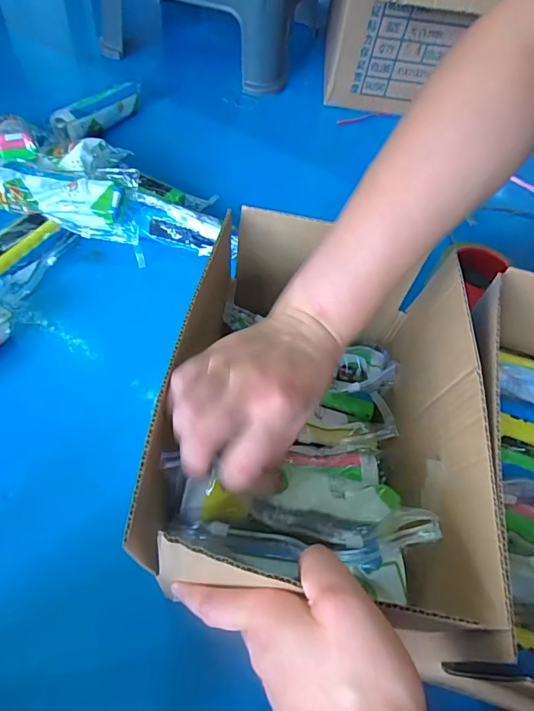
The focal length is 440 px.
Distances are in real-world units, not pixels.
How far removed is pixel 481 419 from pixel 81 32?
4.673ft

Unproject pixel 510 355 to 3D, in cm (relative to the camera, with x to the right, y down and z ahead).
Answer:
(22.0, -0.1, 41.0)

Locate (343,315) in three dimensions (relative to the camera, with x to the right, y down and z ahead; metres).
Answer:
(0.050, -0.027, 0.290)

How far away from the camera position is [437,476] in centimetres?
30.6

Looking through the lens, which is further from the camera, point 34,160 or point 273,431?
point 34,160

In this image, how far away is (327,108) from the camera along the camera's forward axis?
846 millimetres

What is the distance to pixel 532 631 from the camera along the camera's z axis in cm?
30.9

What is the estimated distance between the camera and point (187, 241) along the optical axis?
22.36 inches

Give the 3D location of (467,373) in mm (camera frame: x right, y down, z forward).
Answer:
(136, 12, 307)

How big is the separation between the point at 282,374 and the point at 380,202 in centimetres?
12.8

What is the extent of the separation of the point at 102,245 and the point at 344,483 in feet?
1.426

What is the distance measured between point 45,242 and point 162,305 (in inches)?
6.45

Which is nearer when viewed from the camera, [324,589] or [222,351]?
[324,589]

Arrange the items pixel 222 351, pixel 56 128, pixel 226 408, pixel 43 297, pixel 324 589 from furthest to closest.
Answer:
pixel 56 128
pixel 43 297
pixel 222 351
pixel 226 408
pixel 324 589

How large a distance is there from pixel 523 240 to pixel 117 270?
0.663 m

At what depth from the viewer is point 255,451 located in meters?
0.241

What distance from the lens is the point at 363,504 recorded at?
32.2 centimetres

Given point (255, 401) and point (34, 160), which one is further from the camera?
point (34, 160)

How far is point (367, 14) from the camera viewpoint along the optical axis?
28.09 inches

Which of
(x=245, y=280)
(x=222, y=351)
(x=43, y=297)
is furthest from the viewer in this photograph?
(x=43, y=297)

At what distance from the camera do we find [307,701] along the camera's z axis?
0.615 feet

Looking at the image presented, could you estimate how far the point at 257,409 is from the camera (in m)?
0.245

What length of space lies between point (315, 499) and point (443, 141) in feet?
0.803
